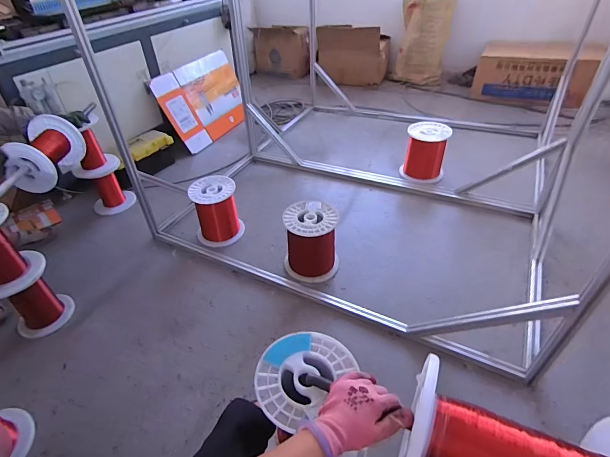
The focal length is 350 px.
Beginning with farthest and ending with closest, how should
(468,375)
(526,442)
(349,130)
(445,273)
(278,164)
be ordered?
(349,130) > (278,164) > (445,273) > (468,375) > (526,442)

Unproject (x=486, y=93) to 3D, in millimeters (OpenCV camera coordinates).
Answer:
(1201, -910, 2499)

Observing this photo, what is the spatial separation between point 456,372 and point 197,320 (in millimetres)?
807

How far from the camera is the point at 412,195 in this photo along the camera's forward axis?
1677 mm

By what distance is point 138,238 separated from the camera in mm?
1497

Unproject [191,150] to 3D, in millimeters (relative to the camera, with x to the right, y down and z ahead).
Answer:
(-702, -482, 2080)

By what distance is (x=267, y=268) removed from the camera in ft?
4.585

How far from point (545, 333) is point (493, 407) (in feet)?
0.898

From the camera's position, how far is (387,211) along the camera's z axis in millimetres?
1617

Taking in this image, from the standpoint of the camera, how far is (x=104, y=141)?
1.550 metres

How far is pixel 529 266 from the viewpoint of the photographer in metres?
1.323

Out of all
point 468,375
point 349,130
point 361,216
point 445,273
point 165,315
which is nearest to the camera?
point 468,375

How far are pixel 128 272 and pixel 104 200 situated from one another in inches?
23.04

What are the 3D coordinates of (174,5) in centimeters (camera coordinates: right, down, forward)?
(-78.5, -134.0, 202.9)

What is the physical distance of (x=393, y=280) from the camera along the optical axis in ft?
4.437

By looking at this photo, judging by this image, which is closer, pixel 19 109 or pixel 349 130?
pixel 19 109

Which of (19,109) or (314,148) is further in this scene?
(314,148)

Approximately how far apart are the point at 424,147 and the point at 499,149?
91.4cm

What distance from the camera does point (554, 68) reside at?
2237 mm

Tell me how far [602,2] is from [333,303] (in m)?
1.775

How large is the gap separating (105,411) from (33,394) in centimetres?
23.0

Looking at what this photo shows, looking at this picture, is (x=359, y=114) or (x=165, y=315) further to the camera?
(x=359, y=114)

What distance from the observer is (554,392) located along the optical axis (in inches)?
38.75
